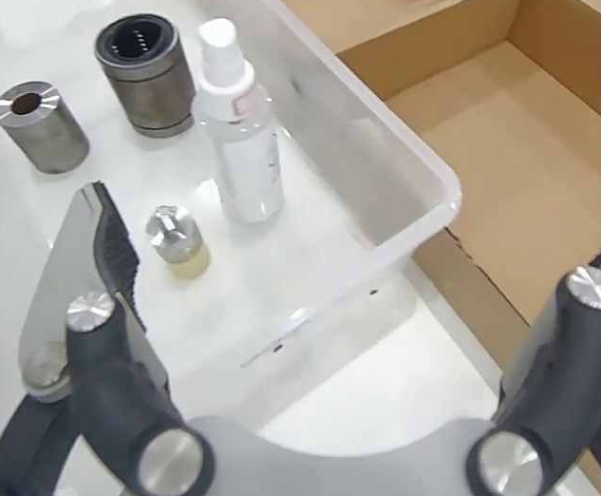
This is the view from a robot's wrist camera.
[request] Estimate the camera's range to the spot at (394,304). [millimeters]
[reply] 275
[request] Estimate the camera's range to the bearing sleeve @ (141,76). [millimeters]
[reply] 275
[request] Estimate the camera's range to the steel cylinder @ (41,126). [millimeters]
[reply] 284
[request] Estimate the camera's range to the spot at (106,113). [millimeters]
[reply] 343
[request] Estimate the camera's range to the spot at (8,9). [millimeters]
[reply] 297
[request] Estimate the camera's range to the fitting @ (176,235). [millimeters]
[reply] 253
